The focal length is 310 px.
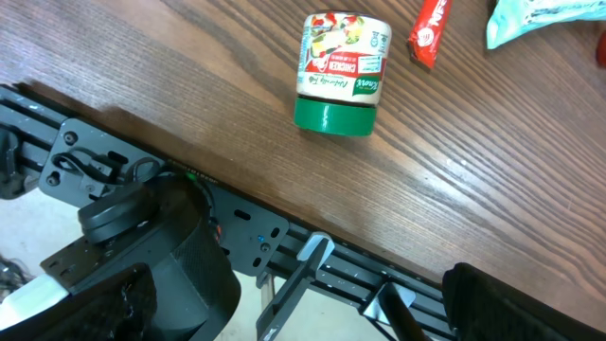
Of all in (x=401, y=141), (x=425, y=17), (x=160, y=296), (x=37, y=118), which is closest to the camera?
(x=160, y=296)

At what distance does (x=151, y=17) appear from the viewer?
0.798 ft

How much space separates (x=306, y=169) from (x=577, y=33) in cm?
30.2

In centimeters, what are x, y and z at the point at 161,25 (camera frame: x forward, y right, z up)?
(24.6, -11.5, 11.8)

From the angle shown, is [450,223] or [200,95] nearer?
[200,95]

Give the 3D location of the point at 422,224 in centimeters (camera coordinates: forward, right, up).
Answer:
(34.2, 13.3, -5.9)

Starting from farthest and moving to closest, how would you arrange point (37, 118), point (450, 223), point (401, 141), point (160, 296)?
point (450, 223), point (401, 141), point (37, 118), point (160, 296)

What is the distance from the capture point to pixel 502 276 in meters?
0.384

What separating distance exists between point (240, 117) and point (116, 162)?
10.7cm

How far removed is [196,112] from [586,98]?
40.3 centimetres

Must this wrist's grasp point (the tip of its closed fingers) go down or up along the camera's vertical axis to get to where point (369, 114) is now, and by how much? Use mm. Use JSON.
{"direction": "up", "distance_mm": 77}

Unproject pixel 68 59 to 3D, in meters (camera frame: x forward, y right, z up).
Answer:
(0.243, -0.188, 0.090)

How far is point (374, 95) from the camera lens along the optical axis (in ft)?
0.743

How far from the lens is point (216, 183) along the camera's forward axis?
26.3 cm

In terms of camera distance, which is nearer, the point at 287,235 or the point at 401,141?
the point at 287,235

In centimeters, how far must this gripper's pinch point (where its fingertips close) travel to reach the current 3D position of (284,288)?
22.1

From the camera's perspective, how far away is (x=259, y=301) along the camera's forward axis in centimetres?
32.2

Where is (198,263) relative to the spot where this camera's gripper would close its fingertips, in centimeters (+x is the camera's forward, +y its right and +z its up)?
(4.7, -4.8, -0.9)

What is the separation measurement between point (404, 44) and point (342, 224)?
185 mm

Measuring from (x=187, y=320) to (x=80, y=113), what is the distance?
0.705 ft

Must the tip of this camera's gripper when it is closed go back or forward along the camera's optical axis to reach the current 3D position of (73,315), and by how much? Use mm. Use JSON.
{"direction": "back", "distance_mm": 31}

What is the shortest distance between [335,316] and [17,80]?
0.375 meters

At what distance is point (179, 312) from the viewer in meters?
0.134

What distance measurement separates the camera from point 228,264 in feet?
0.530

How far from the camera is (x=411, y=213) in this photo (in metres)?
0.335

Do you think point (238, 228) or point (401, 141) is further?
point (401, 141)

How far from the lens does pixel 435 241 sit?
1.153ft
